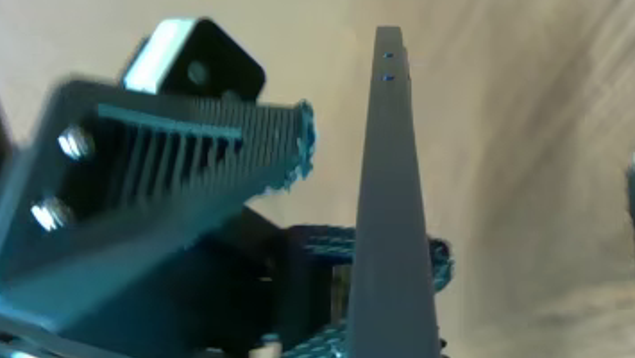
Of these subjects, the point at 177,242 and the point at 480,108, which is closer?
the point at 177,242

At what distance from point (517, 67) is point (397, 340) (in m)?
0.30

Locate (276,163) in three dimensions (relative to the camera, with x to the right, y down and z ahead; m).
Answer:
(-0.009, -0.003, 0.133)

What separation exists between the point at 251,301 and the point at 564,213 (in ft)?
0.58

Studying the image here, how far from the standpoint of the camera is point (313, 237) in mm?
234

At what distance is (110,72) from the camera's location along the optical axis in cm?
70.5

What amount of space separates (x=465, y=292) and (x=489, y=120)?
0.13 meters

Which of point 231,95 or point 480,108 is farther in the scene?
point 480,108

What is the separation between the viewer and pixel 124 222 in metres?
0.14

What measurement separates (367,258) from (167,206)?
0.07 metres

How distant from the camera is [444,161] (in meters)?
0.44

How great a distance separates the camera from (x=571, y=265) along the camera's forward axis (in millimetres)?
299

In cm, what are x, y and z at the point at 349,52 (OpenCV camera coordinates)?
(3.7, -13.9, 63.9)

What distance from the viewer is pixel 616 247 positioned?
265 mm

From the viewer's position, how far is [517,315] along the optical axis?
0.35 m

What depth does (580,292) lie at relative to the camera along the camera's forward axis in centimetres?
29.2

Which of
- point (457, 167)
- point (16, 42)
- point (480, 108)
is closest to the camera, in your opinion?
point (480, 108)

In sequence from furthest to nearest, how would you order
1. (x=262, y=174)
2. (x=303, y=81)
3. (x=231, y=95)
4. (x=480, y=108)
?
(x=303, y=81), (x=480, y=108), (x=231, y=95), (x=262, y=174)

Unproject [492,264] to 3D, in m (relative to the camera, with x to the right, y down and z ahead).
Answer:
(0.117, 0.057, 0.376)

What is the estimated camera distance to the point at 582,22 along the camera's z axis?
280mm

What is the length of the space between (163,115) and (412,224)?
8.6 centimetres

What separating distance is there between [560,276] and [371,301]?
0.876ft

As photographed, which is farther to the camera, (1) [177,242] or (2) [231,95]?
(2) [231,95]
